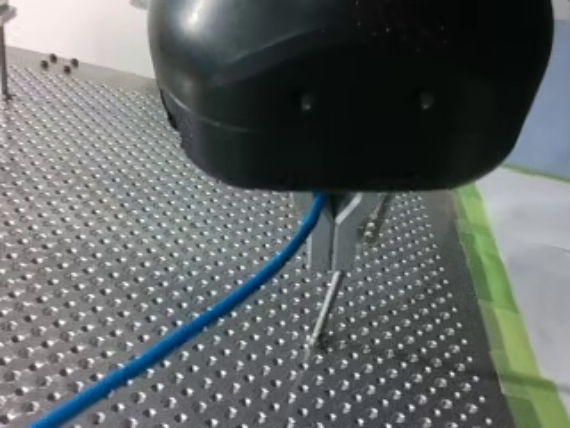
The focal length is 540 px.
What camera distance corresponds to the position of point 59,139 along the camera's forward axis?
596 mm

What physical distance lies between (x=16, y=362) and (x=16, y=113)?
0.366 m

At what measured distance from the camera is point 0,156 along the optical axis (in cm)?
54.5

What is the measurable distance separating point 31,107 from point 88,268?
294mm

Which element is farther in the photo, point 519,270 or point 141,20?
point 141,20

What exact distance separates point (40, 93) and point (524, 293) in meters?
0.603

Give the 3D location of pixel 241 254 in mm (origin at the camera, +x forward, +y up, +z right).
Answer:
(500, -37, -40)

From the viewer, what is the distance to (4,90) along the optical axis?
645mm

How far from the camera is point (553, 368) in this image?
46.1 centimetres

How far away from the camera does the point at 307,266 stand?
0.502 metres

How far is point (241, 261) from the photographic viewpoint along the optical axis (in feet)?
1.602

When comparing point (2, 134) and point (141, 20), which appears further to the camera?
point (141, 20)

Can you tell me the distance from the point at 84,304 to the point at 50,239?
8.3cm

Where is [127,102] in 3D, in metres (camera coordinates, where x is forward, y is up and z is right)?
(0.708, 0.144, -0.203)

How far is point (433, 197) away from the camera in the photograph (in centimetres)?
67.4

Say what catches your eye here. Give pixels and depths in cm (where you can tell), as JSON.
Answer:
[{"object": "thin post", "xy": [326, 305], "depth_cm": 40.3}, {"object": "cable", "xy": [202, 323]}]

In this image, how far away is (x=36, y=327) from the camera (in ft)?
1.249

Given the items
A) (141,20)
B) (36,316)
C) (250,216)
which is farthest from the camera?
(141,20)
